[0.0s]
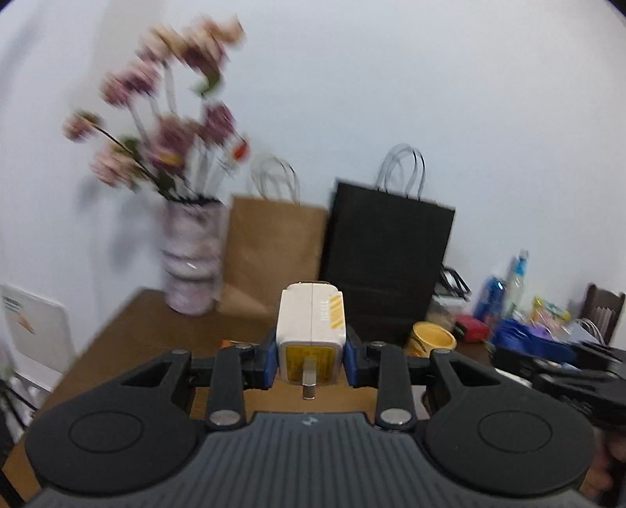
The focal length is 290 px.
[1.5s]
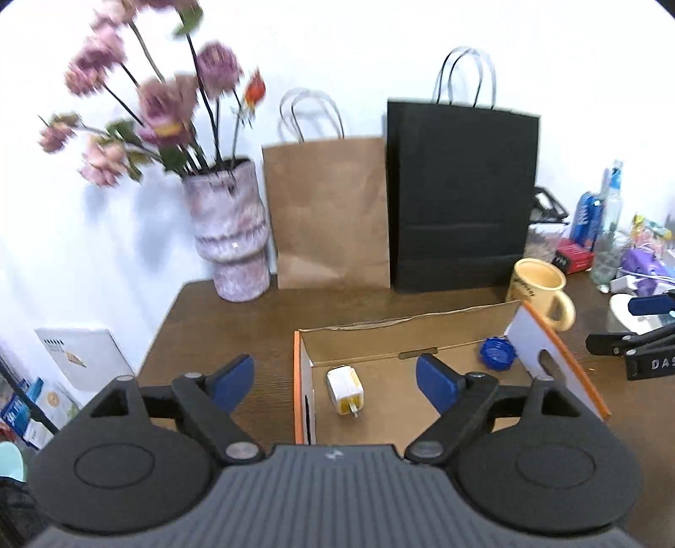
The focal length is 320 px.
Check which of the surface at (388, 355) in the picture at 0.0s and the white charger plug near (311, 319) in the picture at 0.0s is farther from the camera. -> The white charger plug near (311, 319) in the picture at 0.0s.
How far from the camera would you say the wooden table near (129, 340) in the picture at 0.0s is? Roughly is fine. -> Approx. 46 centimetres.
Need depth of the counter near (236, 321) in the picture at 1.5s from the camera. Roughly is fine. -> Approx. 52 centimetres.
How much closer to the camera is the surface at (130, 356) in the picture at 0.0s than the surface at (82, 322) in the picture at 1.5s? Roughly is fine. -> 31 centimetres.
